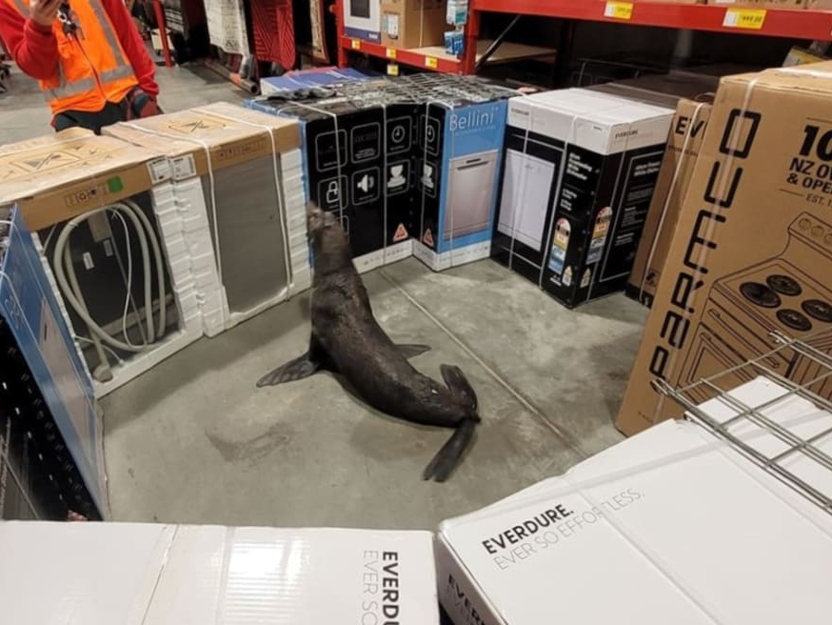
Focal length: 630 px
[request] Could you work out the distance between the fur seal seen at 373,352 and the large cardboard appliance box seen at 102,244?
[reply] 1.00 m
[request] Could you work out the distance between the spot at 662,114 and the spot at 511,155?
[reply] 0.63 m
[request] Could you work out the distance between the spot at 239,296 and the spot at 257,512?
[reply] 1.00 m
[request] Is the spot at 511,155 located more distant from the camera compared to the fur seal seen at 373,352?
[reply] yes
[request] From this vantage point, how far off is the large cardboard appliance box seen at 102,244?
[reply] 2.14 m
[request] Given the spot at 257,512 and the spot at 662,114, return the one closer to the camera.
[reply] the spot at 257,512
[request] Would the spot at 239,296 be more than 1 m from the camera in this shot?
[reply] yes
